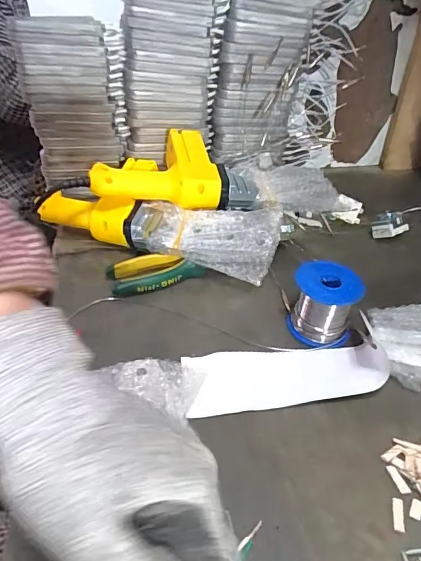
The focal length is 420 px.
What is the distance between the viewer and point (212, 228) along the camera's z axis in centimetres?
48.3

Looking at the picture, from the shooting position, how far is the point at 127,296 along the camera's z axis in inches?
18.05

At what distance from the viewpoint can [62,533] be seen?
15.1 centimetres

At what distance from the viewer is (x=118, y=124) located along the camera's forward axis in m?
0.583

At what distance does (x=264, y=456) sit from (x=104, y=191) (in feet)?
1.076

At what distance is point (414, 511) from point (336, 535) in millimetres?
60

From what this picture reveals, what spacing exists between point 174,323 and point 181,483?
266 mm

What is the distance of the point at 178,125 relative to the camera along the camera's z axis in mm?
580

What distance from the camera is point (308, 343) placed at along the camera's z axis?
16.44 inches

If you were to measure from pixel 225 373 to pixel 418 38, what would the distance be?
1.837 ft

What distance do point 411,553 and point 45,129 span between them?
596 mm

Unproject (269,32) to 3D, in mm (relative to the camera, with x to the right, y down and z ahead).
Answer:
(74, -310, 529)

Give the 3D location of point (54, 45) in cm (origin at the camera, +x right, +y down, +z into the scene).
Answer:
(-18.7, -28.3, 50.9)

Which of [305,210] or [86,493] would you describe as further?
[305,210]

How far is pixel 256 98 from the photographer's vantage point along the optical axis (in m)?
0.567

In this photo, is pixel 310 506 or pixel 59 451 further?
pixel 310 506

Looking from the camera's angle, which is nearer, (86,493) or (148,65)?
(86,493)

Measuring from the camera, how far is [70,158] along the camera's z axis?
23.24 inches

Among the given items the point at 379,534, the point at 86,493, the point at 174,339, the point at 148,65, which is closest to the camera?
the point at 86,493

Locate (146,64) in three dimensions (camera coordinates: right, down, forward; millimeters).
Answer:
(-81, -275, 538)

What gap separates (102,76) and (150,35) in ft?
0.252

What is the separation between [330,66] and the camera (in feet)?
2.023

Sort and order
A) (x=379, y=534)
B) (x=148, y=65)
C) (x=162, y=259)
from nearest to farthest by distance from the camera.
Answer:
(x=379, y=534), (x=162, y=259), (x=148, y=65)
